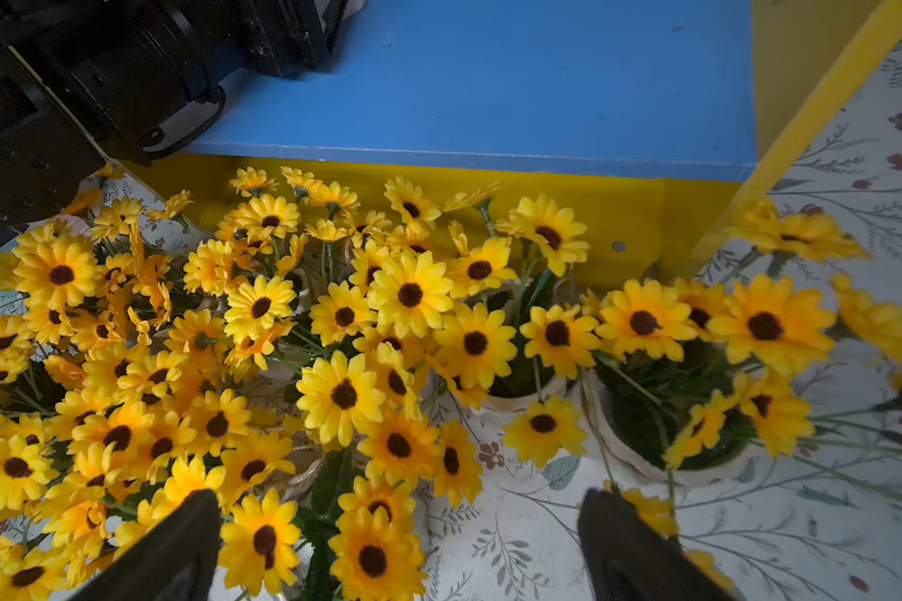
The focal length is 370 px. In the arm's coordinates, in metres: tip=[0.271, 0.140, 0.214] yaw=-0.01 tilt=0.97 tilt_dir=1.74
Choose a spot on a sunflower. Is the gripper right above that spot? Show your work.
Sunflower: pixel (776, 322)
Going straight down, the gripper lands at: (476, 512)
Offset right in the picture ≈ 0.131 m
Offset up in the picture ≈ 0.062 m
Picture right, in the arm's axes = (cos(yaw), sin(yaw)) = (cos(-0.01), sin(-0.01)) = (1.000, -0.010)
Picture up, in the arm's axes = (-sin(yaw), cos(yaw)) = (0.010, 1.000)
Move = offset right × picture right + offset up × picture up = 0.131 × (1.000, -0.010) + 0.062 × (0.010, 1.000) = (0.132, 0.061) m
Goal = tip + move = (0.271, 0.140) + (0.132, 0.061) = (0.403, 0.201) m
Length of the move = √(0.132² + 0.061²) = 0.145 m
Lined up (within 0.02 m)? 0.145 ≥ 0.02, so no
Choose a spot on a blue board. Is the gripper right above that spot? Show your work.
Blue board: pixel (518, 74)
Going straight down, the gripper lands at: (476, 512)
Offset right in the picture ≈ 0.057 m
Offset up in the picture ≈ 0.228 m
Picture right, in the arm's axes = (cos(yaw), sin(yaw)) = (cos(-0.01), sin(-0.01)) = (1.000, -0.010)
Picture up, in the arm's axes = (-sin(yaw), cos(yaw)) = (0.010, 1.000)
Move = offset right × picture right + offset up × picture up = 0.057 × (1.000, -0.010) + 0.228 × (0.010, 1.000) = (0.059, 0.227) m
Goal = tip + move = (0.271, 0.140) + (0.059, 0.227) = (0.330, 0.367) m
Length of the move = √(0.059² + 0.227²) = 0.235 m
Lined up (within 0.02 m)? 0.235 ≥ 0.02, so no
